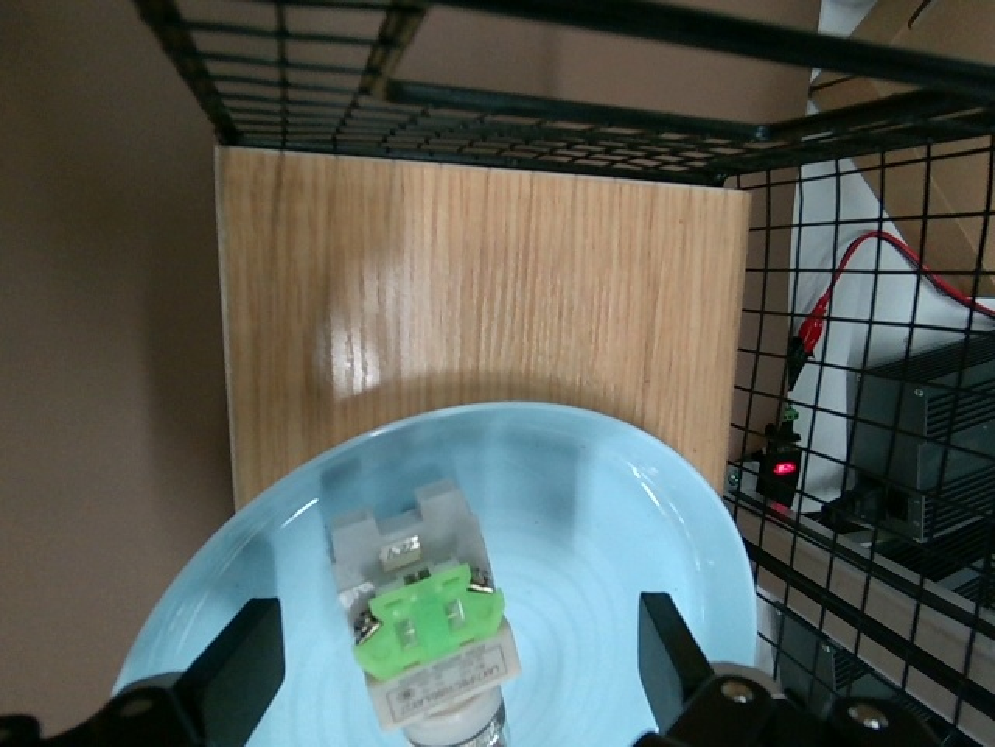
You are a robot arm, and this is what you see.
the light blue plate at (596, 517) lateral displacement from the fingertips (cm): right by 3.9
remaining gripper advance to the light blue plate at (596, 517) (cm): 2.2
